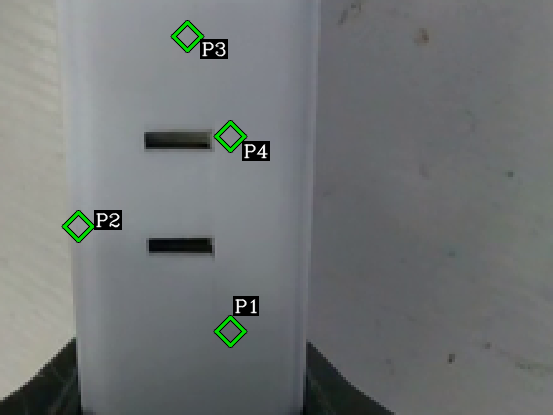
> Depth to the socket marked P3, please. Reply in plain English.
8.3 centimetres from the camera.
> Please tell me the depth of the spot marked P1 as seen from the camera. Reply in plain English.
Looks like 9.3 centimetres.
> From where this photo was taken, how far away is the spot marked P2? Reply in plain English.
I'd estimate 8.9 centimetres.
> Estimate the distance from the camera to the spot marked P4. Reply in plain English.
Maybe 8.7 centimetres.
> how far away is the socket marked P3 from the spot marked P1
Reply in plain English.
It comes to 3.6 centimetres.
